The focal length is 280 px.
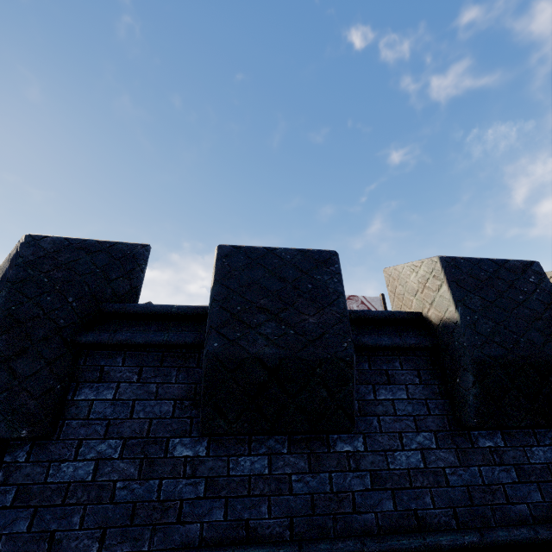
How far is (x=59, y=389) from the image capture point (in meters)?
2.54

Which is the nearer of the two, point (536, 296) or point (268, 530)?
point (268, 530)

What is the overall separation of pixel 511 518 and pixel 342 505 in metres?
1.59

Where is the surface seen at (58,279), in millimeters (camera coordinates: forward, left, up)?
(2801, 2210, -31)

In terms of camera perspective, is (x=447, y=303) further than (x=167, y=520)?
Yes

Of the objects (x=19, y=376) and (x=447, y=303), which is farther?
(x=447, y=303)

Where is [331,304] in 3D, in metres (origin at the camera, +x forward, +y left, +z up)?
(2.76, -0.56, -0.28)

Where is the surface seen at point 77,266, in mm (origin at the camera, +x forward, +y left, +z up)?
(2977, 2144, 107)

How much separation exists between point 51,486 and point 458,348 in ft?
12.8

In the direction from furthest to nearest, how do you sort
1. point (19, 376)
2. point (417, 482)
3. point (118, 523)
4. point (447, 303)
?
point (447, 303) > point (417, 482) > point (19, 376) > point (118, 523)

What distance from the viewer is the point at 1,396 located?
2.23 meters

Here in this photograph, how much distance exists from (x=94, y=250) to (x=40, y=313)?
0.87m

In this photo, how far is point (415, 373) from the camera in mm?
3062

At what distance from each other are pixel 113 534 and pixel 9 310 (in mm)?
2051

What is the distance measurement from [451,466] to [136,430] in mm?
2996

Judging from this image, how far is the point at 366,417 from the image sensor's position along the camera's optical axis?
2.79 m

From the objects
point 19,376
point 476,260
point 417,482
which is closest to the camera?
point 19,376

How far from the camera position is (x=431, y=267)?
3.33 m

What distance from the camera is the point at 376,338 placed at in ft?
10.3

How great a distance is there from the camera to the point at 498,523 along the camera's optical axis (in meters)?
2.50

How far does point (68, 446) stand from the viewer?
2393mm

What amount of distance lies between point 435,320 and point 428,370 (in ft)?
1.89

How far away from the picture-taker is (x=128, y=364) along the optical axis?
2.76m
